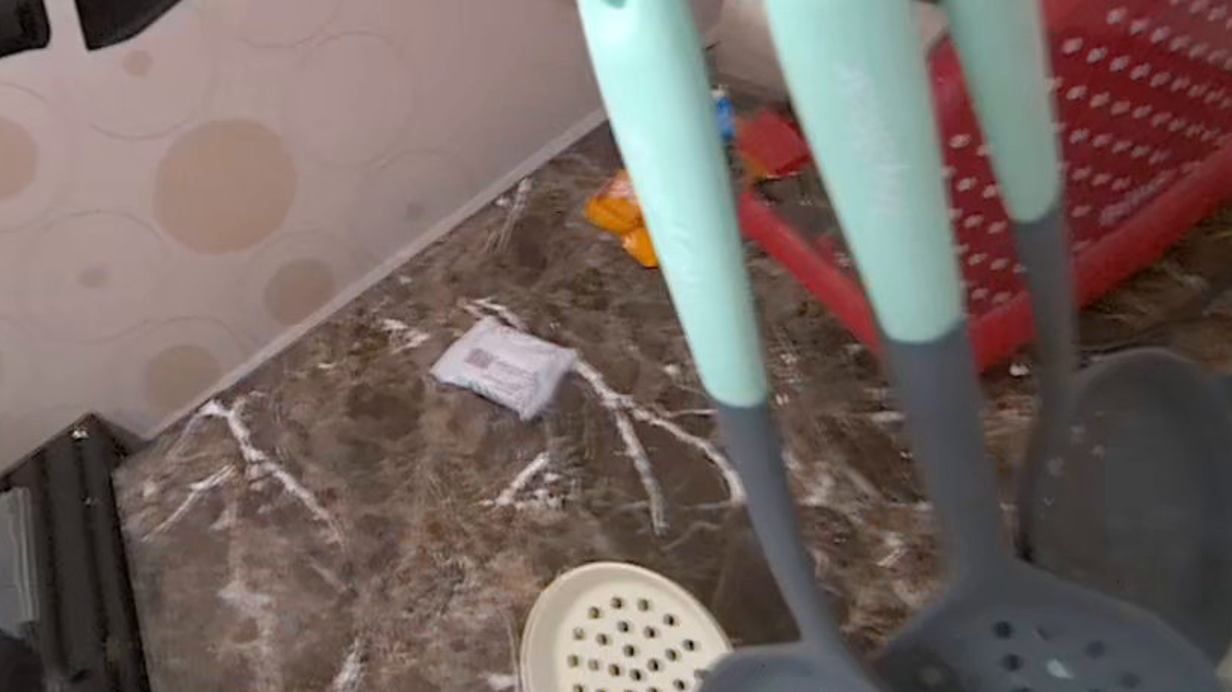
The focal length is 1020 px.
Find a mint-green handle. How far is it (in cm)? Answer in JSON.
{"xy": [882, 201], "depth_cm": 17.7}
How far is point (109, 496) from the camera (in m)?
0.72
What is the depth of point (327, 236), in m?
0.81
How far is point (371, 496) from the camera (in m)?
0.63
